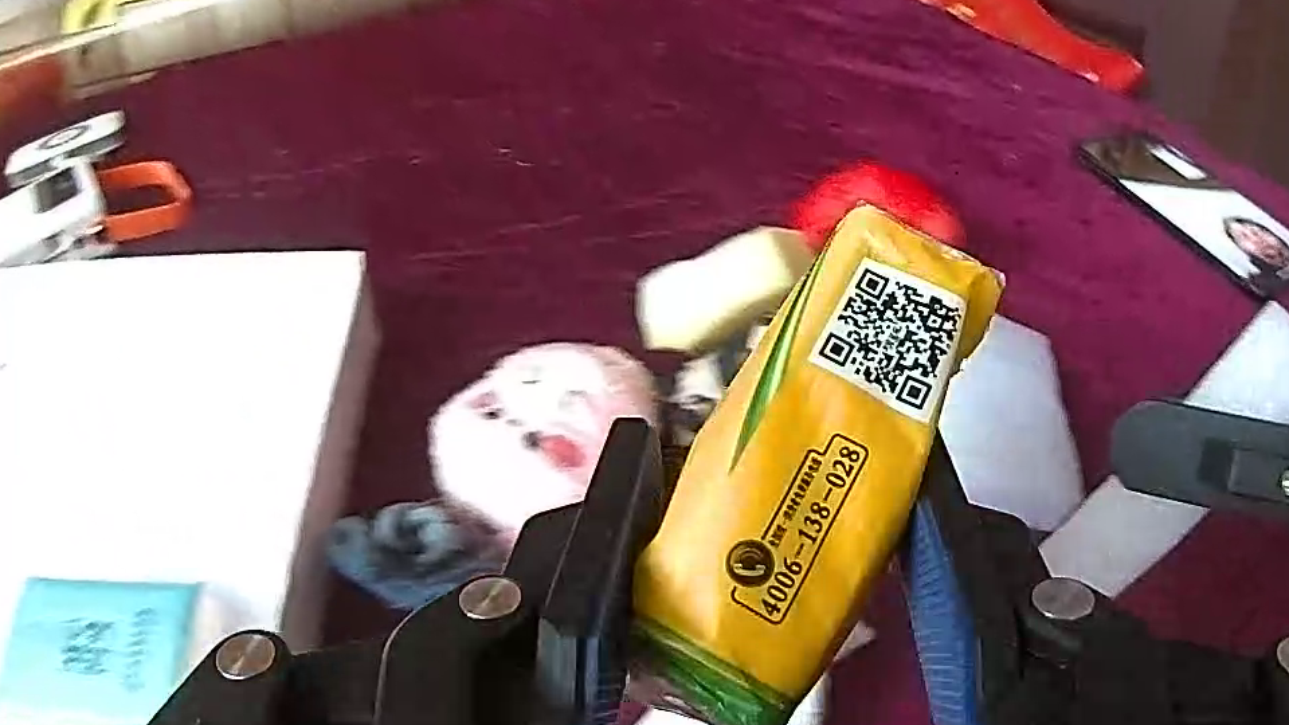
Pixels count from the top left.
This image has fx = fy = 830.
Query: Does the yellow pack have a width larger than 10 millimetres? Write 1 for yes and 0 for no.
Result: 1
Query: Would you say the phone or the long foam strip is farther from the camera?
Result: the phone
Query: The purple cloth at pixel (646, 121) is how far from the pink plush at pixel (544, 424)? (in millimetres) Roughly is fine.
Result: 284 millimetres
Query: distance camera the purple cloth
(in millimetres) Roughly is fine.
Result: 487 millimetres
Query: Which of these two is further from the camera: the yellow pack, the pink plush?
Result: the pink plush
